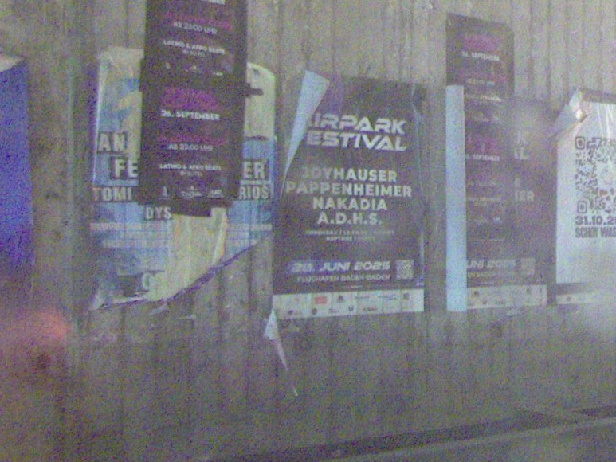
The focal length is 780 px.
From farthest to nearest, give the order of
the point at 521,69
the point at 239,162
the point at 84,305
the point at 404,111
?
1. the point at 521,69
2. the point at 404,111
3. the point at 239,162
4. the point at 84,305

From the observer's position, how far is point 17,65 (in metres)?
2.50

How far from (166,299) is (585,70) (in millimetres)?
2002

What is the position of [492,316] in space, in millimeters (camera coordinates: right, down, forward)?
(751, 336, 3114)

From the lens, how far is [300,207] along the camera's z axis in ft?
9.08

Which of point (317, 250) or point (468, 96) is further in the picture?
point (468, 96)

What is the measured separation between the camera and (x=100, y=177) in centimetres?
254

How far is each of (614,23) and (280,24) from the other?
1.60 m

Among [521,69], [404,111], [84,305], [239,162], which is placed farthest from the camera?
[521,69]

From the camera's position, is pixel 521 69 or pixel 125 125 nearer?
pixel 125 125

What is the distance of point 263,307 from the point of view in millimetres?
2725

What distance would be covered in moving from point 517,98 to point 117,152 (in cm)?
156

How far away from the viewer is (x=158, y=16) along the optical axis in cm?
259

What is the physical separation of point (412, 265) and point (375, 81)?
0.67 metres

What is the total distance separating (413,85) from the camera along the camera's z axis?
2927mm

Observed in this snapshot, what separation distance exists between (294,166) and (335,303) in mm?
491

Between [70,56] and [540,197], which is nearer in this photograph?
[70,56]

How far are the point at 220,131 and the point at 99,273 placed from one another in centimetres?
58

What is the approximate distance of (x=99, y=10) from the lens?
253 centimetres

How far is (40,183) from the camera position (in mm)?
2514

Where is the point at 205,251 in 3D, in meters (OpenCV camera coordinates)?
(-0.32, 0.06, 2.67)

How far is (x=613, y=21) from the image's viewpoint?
3372 mm

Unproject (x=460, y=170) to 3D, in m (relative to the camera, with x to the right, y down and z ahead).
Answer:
(0.60, -0.23, 3.03)
